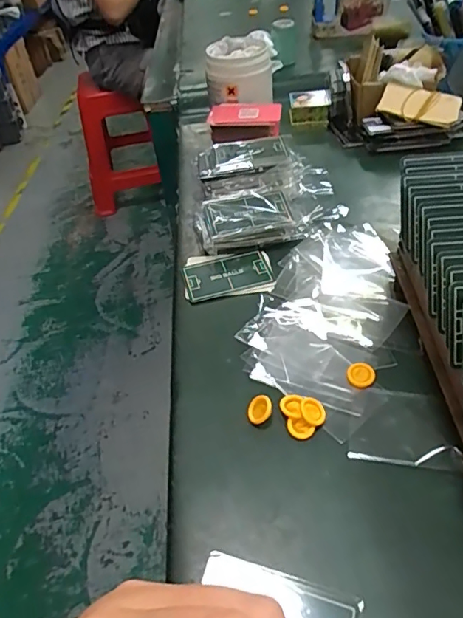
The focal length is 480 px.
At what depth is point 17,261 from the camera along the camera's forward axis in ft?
5.877

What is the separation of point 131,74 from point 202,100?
102.5cm

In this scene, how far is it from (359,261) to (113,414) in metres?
0.949

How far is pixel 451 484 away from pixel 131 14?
1.769 meters

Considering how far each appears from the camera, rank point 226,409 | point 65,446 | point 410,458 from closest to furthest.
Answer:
1. point 410,458
2. point 226,409
3. point 65,446

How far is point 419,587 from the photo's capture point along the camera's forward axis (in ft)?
0.932

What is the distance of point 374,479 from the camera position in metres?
0.325

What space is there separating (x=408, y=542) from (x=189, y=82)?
0.766 m

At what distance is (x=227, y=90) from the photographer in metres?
0.654

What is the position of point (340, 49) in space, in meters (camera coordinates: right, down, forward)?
(0.197, -0.470, 0.842)

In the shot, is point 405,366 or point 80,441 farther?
point 80,441

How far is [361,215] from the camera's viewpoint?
53.5 cm

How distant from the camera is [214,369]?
1.301ft

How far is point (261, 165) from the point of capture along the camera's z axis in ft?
1.744

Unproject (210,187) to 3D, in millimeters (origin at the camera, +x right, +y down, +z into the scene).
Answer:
(-24, -137, 534)

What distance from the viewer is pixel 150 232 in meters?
1.795

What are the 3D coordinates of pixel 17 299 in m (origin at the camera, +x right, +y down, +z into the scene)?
(-0.739, -0.035, 1.654)

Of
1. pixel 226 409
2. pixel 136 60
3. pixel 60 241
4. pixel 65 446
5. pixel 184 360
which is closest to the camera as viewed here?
pixel 226 409

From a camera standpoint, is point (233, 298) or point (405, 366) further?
point (233, 298)

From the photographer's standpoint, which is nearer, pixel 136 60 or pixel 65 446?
pixel 65 446

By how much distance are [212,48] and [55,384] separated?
1015mm

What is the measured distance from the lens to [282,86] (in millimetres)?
763

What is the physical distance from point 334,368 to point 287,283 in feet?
0.335
